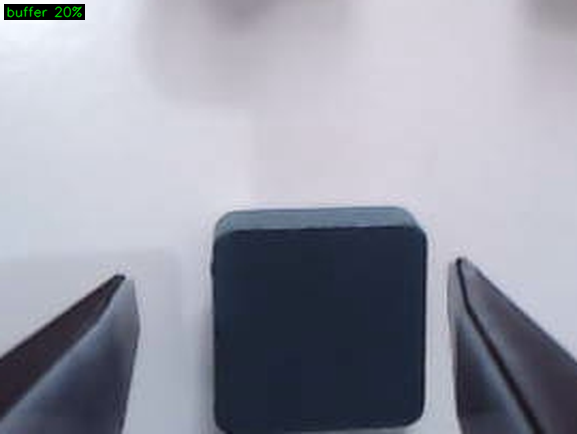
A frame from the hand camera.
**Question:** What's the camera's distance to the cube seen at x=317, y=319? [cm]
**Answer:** The cube seen at x=317, y=319 sits about 15 centimetres away.

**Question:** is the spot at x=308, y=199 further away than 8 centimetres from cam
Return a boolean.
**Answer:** True

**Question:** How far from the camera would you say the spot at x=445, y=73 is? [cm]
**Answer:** I'd say 16 centimetres.

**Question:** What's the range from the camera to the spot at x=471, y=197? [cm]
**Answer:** Approximately 17 centimetres.

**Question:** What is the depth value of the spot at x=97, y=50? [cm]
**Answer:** I'd estimate 16 centimetres.

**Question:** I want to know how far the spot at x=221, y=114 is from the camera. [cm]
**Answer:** 16 centimetres.

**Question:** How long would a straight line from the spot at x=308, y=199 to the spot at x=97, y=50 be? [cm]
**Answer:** Best guess: 4 centimetres.

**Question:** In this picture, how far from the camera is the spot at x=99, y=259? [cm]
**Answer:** Approximately 17 centimetres.

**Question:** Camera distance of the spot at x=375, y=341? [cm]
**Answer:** Approximately 15 centimetres.

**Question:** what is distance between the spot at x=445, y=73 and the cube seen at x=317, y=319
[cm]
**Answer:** 5 centimetres

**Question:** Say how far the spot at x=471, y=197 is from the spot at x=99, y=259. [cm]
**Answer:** I get 6 centimetres.

